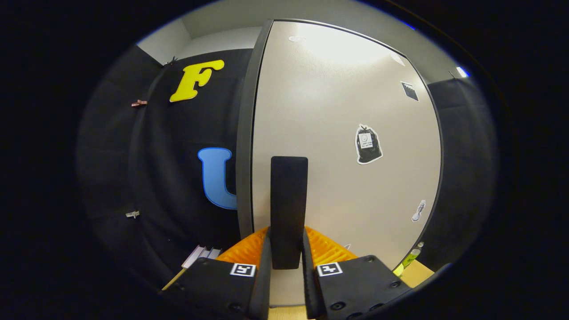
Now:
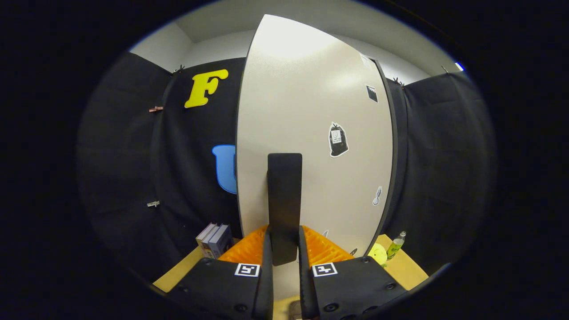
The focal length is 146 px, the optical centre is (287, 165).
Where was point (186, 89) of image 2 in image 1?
[175, 81]
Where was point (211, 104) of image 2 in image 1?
[200, 97]
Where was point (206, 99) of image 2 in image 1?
[195, 92]
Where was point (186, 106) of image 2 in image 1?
[171, 99]
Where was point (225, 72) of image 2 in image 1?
[220, 62]
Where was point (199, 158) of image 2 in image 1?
[183, 163]
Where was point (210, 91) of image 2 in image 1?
[201, 83]
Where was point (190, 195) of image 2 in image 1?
[173, 207]
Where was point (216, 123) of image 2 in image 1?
[205, 120]
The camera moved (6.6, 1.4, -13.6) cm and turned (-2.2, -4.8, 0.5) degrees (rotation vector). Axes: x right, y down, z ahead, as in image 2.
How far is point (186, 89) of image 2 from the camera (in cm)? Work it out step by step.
In image 1: (175, 81)
Lens distortion: too large to triangulate
Depth by eye ≈ 67.8 cm
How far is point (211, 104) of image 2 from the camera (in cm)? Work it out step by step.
In image 1: (200, 97)
Lens distortion: too large to triangulate
Depth by eye ≈ 71.6 cm
